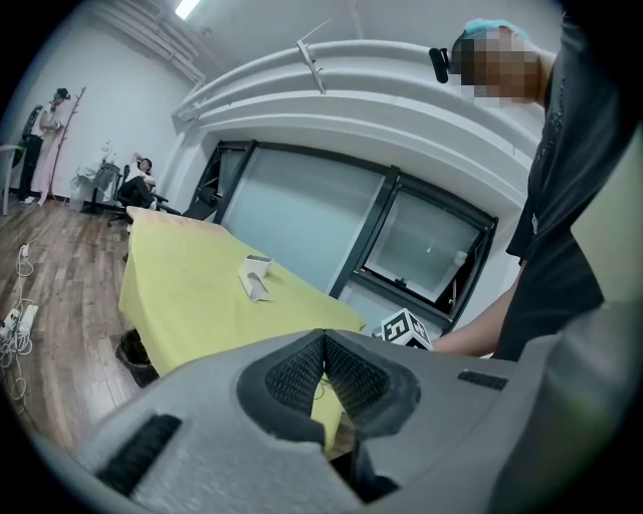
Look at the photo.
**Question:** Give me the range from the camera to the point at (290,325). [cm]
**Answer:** ~45.4 cm

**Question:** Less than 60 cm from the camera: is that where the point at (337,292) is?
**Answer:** no

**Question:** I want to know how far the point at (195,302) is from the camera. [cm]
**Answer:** ~32.4 cm

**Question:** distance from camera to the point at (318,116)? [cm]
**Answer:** ~100.6 cm

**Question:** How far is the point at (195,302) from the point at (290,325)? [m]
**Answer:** ~0.288 m

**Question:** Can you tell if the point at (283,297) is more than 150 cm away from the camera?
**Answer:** no

